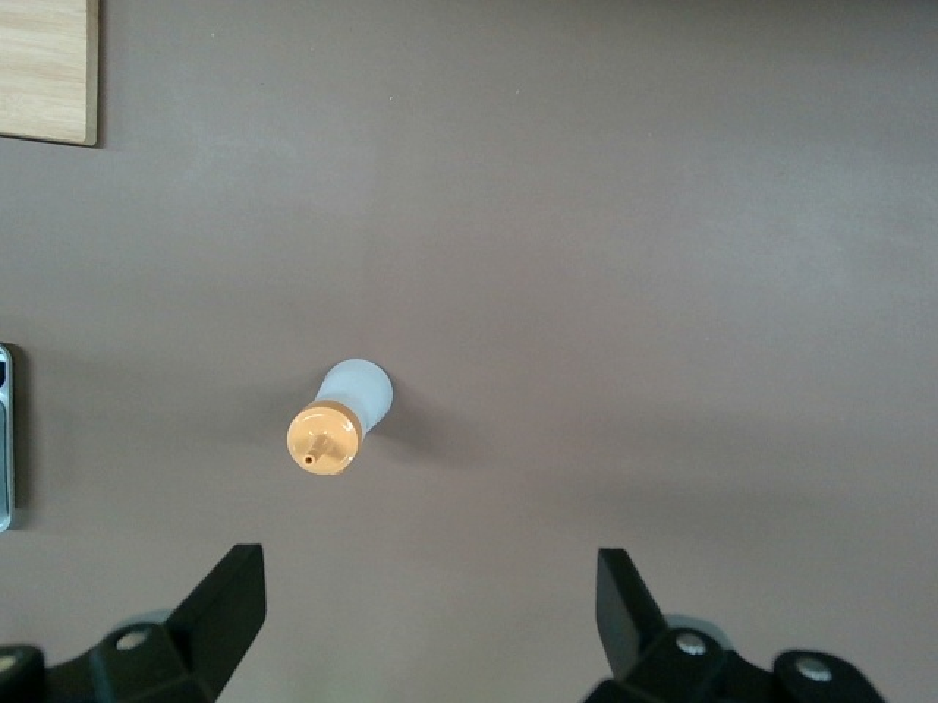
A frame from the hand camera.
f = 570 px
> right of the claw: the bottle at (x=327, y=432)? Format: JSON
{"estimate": false}
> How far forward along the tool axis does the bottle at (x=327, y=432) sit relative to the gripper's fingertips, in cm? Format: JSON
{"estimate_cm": 25.2}
